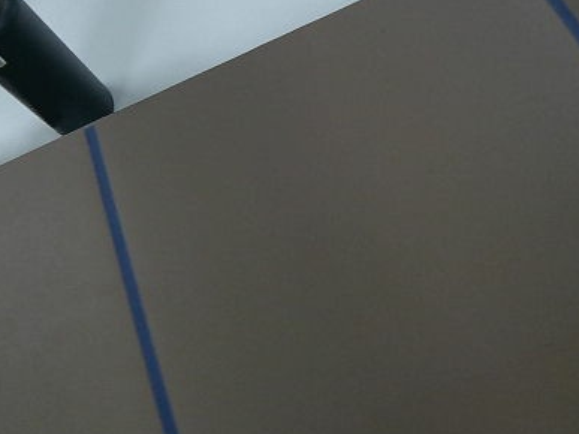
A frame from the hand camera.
The surface at (415, 51) is how far from the camera? Round it. Write numbers in words.
Answer: Fifty-five centimetres
Compute the depth of the surface at (249, 75) in camera coordinates. Round it. Write numbers in words.
Answer: Fifty-nine centimetres
what depth is the surface at (8, 210) at
Round it. Write numbers in words.
Answer: Sixty centimetres
